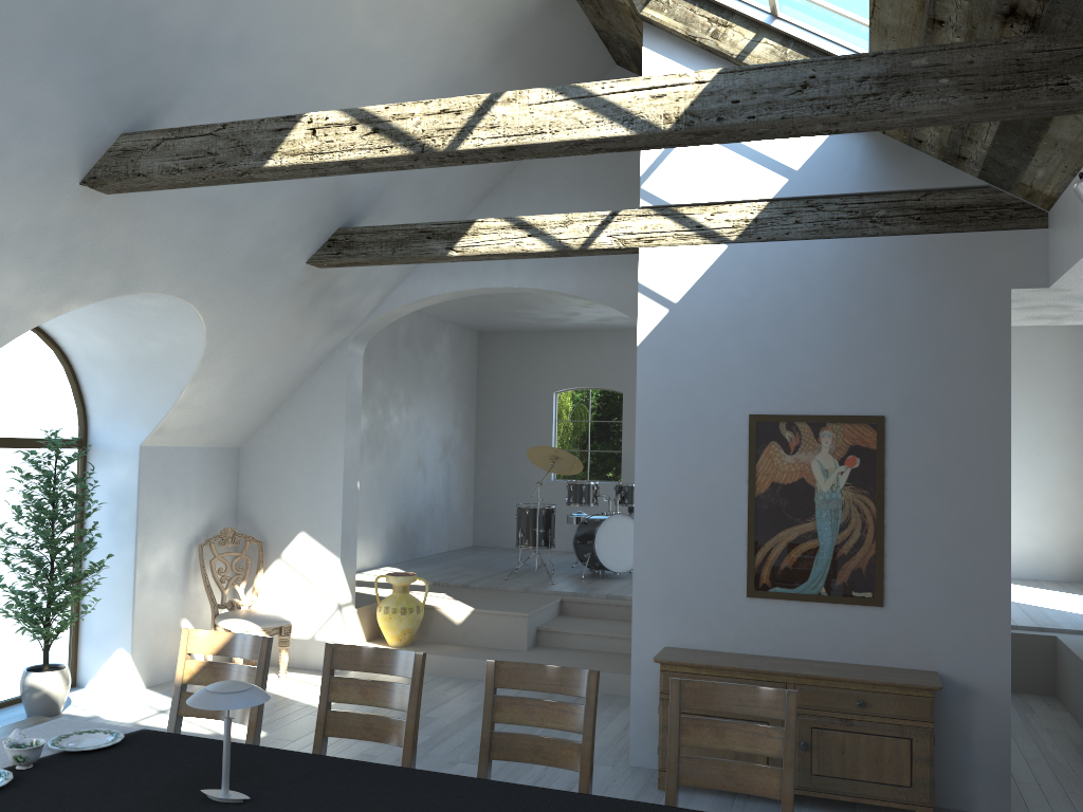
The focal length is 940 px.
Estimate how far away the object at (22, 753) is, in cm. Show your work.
Edge pixels: (3, 744), (45, 744)
True size ≈ 14.2 cm
Size in the image = 45 - 3 = 42 px
Distance = focal length * true size / size in the image = 940 * 14.2 / 42 = 317.8 cm
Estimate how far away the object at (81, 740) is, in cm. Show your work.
Edge pixels: (49, 745), (124, 736)
True size ≈ 27.5 cm
Size in the image = sqrt((124 - 49)^2 + (745 - 736)^2) = 76 px
Distance = focal length * true size / size in the image = 940 * 27.5 / 76 = 340.1 cm
